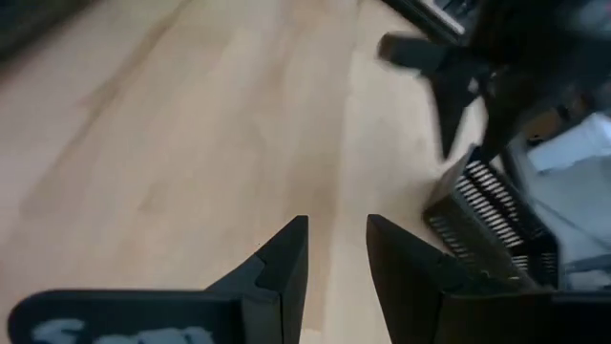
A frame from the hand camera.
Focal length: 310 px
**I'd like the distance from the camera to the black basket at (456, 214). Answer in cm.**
28.1 cm.

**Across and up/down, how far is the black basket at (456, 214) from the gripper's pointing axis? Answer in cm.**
Right by 12.6 cm, down by 7.7 cm.

